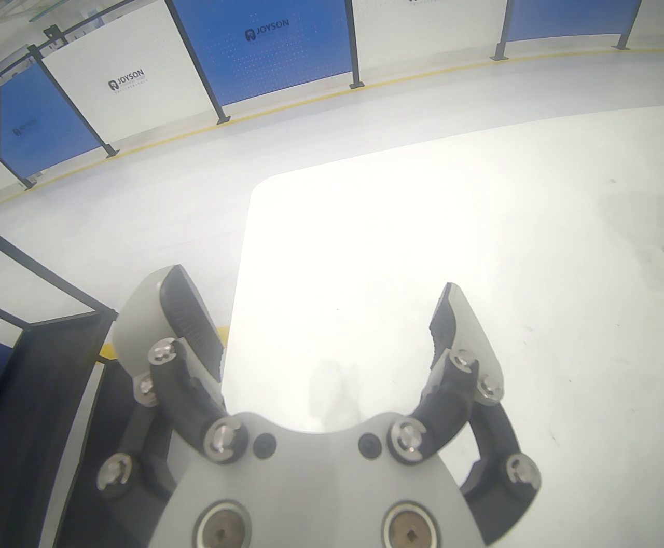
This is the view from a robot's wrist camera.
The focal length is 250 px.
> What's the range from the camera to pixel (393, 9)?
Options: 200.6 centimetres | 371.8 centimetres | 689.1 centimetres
200.6 centimetres
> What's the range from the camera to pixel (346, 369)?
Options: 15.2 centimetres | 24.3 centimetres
24.3 centimetres
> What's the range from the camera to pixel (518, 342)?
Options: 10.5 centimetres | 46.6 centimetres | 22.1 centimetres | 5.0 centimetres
22.1 centimetres
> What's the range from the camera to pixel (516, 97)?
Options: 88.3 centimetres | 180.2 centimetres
180.2 centimetres
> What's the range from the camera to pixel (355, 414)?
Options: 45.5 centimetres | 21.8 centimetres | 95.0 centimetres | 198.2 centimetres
21.8 centimetres
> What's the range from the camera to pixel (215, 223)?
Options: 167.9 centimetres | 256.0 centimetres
167.9 centimetres
